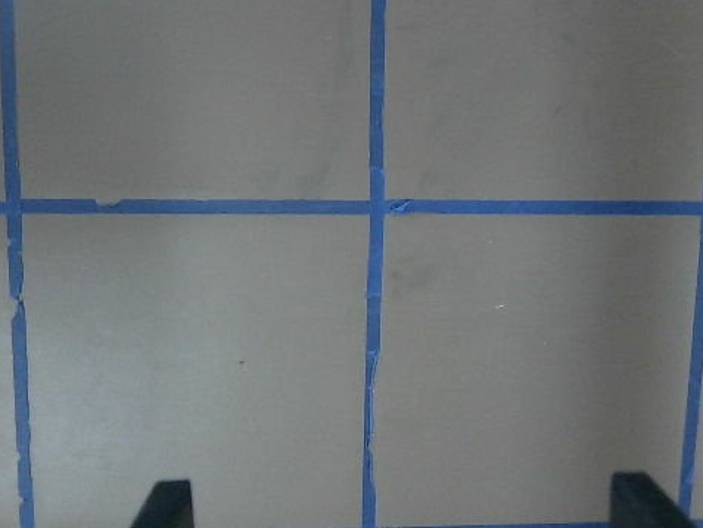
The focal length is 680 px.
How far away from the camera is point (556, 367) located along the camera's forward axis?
1.640 ft

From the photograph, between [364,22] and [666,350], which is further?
[666,350]

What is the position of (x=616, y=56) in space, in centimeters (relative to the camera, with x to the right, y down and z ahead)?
(18.2, -14.2, 46.7)

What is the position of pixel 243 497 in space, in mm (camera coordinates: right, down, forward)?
(-78, 169, 500)

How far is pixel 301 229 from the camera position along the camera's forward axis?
0.47m

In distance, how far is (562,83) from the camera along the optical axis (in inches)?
18.39

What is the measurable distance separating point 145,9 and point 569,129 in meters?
0.30

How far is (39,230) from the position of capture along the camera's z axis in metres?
0.46

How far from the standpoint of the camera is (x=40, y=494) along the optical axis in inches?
19.26

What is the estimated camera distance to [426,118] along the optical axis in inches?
18.31

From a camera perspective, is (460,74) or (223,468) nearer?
(460,74)

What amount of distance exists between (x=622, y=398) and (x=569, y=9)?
0.28m

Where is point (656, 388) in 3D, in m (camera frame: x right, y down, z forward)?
(0.224, 0.092, 0.508)

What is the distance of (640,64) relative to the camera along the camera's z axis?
18.44 inches

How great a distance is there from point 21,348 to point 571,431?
0.40 meters

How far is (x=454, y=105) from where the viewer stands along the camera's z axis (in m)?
0.47

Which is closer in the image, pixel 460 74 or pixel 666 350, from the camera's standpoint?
pixel 460 74

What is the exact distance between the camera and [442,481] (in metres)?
0.51

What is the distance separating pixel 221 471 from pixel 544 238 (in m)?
0.28

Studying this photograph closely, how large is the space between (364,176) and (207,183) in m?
0.11

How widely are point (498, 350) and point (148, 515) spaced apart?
1.289 ft
